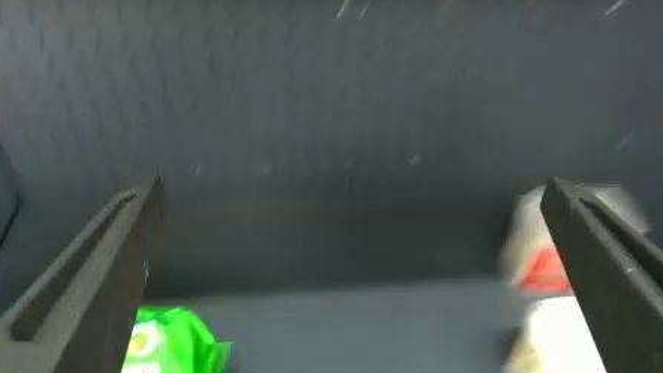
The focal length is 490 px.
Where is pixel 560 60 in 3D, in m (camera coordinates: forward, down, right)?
(0.526, -0.131, 0.239)

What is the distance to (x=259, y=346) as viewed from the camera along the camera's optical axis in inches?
16.84

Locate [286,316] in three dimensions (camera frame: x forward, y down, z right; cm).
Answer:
(45.3, 12.2, -4.2)

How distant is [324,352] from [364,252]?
128 mm

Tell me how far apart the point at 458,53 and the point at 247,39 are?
0.214 m

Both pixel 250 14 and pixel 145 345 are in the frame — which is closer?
pixel 145 345

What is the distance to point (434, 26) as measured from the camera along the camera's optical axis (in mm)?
495

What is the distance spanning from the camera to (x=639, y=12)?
0.499 metres

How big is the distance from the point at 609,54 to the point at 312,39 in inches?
12.26

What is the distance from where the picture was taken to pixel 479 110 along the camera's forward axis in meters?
0.552

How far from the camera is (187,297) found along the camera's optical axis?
0.470 m

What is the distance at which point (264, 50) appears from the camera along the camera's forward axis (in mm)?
493

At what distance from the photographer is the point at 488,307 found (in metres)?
0.462

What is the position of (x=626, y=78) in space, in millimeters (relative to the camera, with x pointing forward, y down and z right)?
(542, -116, 318)

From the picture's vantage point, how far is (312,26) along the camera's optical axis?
483 mm

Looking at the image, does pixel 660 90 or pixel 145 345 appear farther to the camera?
pixel 660 90

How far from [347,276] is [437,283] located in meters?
0.089

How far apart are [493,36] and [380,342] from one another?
1.053ft

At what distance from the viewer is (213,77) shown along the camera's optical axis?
1.656 feet

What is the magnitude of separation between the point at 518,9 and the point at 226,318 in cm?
40.8
